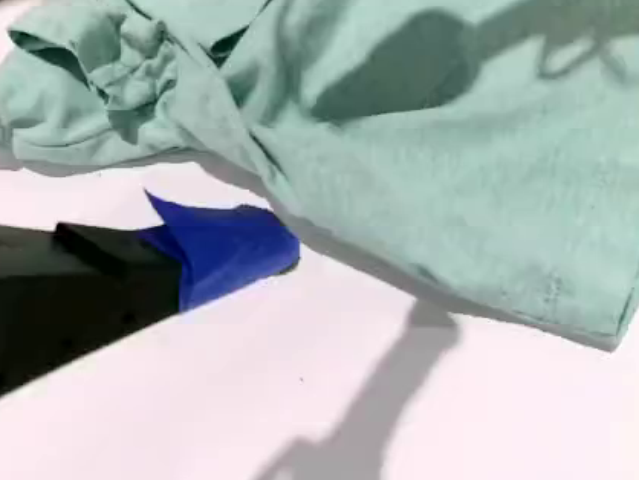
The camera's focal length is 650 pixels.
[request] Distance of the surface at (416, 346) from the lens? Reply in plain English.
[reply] The estimated depth of the surface at (416, 346) from the camera is 16.6 cm.
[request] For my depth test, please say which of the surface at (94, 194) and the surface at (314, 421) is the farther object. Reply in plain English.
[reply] Between the surface at (94, 194) and the surface at (314, 421), the more distant from the lens is the surface at (94, 194).
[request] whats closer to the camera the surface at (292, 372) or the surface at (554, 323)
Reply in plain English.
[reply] Of the two, the surface at (292, 372) and the surface at (554, 323), the one nearest the camera is the surface at (554, 323).
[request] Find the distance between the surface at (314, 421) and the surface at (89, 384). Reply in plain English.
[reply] The real-world distance between the surface at (314, 421) and the surface at (89, 384) is approximately 7.8 cm.
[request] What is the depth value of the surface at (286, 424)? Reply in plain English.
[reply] The z-distance from the camera to the surface at (286, 424) is 17.2 cm.
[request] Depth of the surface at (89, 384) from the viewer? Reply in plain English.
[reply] The estimated depth of the surface at (89, 384) from the camera is 20.5 cm.
